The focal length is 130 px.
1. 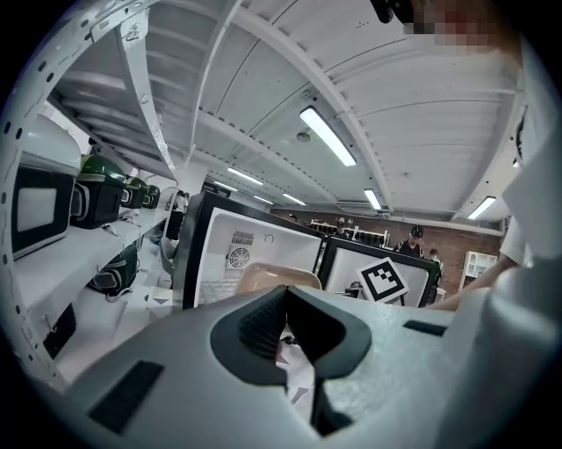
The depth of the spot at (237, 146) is 2.96 m.
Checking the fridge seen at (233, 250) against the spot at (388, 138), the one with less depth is the fridge seen at (233, 250).
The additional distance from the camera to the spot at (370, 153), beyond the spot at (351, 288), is 1.56 m.
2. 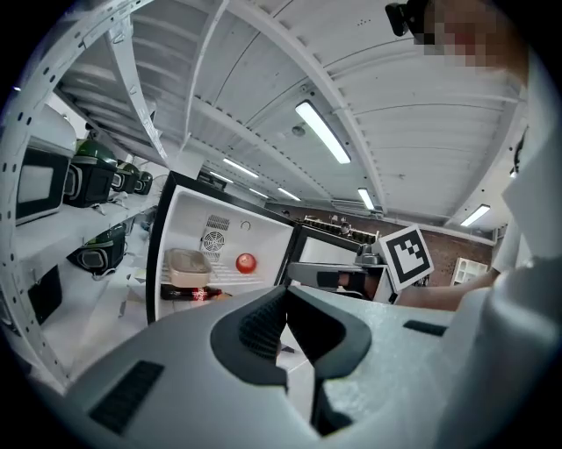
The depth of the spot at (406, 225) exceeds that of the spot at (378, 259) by 3.12 m.
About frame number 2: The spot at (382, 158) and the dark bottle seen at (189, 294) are 2.93 m apart.
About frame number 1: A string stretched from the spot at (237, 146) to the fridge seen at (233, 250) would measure 3.33 m.
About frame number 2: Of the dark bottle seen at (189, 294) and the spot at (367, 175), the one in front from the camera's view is the dark bottle seen at (189, 294).
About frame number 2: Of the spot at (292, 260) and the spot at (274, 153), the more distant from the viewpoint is the spot at (274, 153).
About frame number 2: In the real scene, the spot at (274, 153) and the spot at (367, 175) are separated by 2.23 m, point to point.
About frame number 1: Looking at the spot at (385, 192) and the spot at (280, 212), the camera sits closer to the spot at (385, 192).
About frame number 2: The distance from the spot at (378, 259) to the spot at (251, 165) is 4.66 m.
